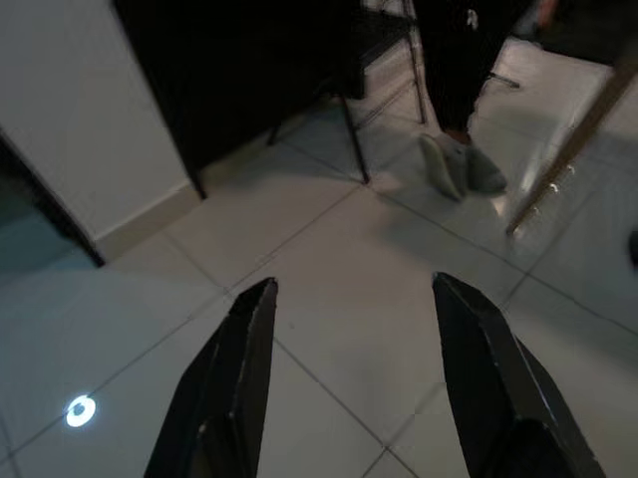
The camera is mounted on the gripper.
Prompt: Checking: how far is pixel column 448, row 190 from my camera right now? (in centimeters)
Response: It's 111.1cm away.

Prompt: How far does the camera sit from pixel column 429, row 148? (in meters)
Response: 1.032m or so.

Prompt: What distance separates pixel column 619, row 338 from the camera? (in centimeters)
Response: I'd say 84.0cm.

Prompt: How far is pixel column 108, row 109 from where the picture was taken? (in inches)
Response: Depth: 36.6in.

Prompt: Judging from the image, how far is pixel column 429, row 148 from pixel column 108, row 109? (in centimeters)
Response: roughly 77.5cm

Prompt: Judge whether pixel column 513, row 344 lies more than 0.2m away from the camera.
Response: no

